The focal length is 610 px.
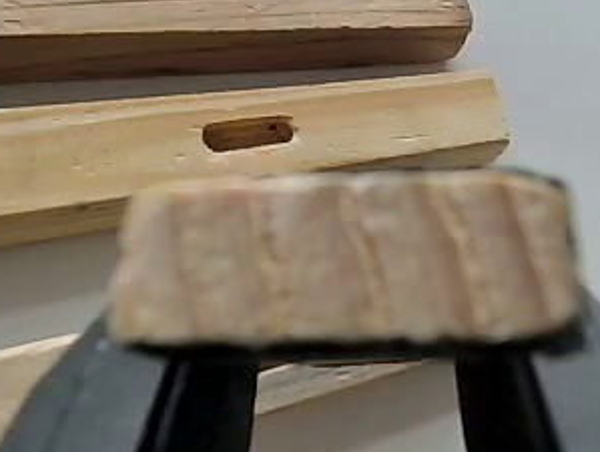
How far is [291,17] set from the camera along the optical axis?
19.1 cm

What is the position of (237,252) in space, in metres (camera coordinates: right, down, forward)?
(-0.006, 0.003, 0.064)

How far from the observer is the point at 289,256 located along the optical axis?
6.3 cm

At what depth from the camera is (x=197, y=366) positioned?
0.235ft

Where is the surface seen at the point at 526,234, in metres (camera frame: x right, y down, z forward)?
(0.024, 0.001, 0.062)

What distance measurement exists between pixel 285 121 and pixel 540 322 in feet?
0.431

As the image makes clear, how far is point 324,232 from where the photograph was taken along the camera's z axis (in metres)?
0.063

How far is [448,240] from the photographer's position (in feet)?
0.201

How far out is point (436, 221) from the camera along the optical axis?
0.062 m

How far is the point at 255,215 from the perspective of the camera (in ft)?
0.210

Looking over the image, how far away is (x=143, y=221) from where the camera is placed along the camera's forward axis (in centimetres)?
6.7

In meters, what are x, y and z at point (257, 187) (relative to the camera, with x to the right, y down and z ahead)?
(-0.004, -0.004, 0.065)

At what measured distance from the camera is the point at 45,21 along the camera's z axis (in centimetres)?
17.0
